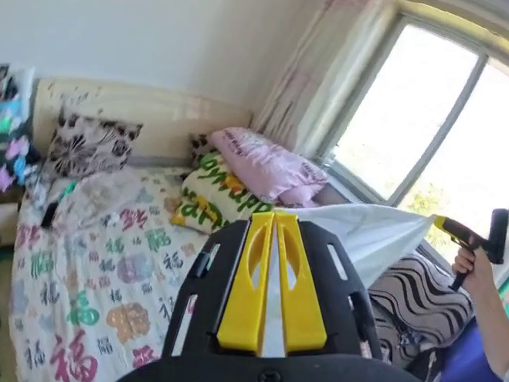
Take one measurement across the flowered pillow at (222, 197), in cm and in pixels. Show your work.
Physical span ~ 42.6 cm
Edge pixels: (192, 227), (240, 180)
Span in the image = sqrt((240 - 192)**2 + (227 - 180)**2) = 67 px
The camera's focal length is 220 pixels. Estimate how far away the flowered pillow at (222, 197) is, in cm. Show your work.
Depth = focal length * physical span / span in the image = 220 * 42.6 / 67 = 139.9 cm
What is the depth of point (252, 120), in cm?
193.5
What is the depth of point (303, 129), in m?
1.59
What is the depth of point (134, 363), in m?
0.58
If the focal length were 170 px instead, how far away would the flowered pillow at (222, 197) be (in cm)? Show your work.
Depth = focal length * physical span / span in the image = 170 * 42.6 / 67 = 108.1 cm
